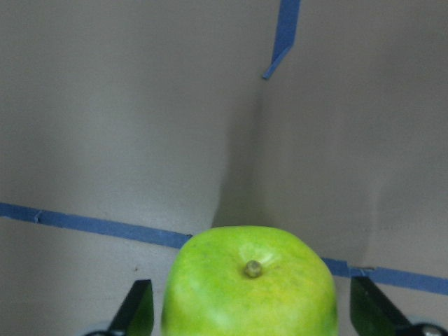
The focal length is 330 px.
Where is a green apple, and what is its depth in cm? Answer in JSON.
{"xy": [241, 280], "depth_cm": 13.1}
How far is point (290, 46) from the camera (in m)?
0.17
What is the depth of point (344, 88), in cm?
16.7
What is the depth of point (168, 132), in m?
0.18
